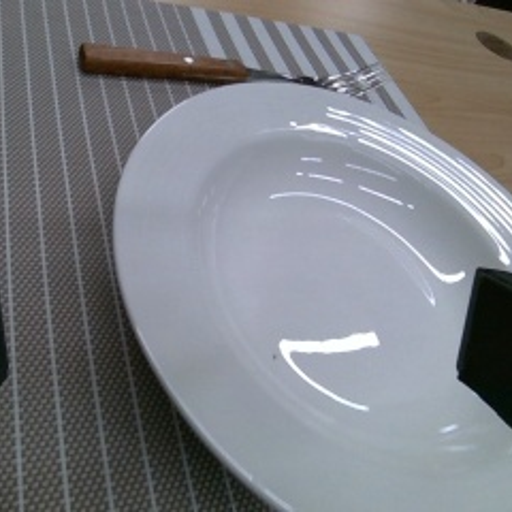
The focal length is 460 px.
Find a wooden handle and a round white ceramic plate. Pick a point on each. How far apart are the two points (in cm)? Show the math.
Wooden handle: pixel (105, 58), depth ≈ 24.9 cm
Round white ceramic plate: pixel (310, 222), depth ≈ 22.0 cm
Gap in the image plane ≈ 13.7 cm
Depth gap = 24.9 - 22.0 = 2.9 cm
Straight-line distance = √(gap in the image plane² + depth gap²) = √(13.7² + 2.9²) = 14.0 cm
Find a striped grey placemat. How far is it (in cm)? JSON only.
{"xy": [84, 444], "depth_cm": 14.7}
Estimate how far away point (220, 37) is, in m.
0.317
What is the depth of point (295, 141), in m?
0.222
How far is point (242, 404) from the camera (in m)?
0.136
